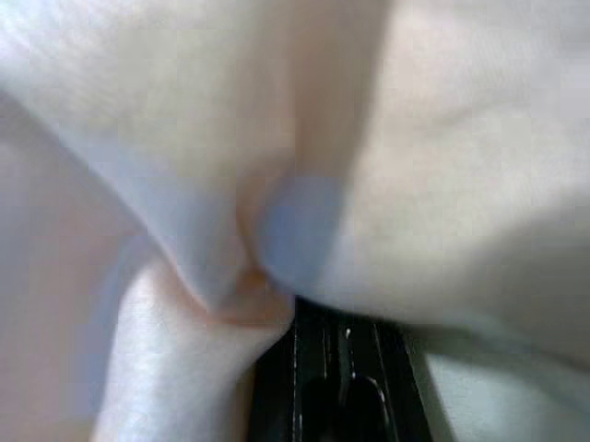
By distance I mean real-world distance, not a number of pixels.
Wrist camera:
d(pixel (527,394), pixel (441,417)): 1.9 centimeters.
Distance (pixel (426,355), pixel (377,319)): 1.4 centimeters.
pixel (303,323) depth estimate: 6.5 centimeters.
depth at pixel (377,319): 6.6 centimeters.
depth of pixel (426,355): 7.1 centimeters.
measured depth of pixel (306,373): 6.0 centimeters.
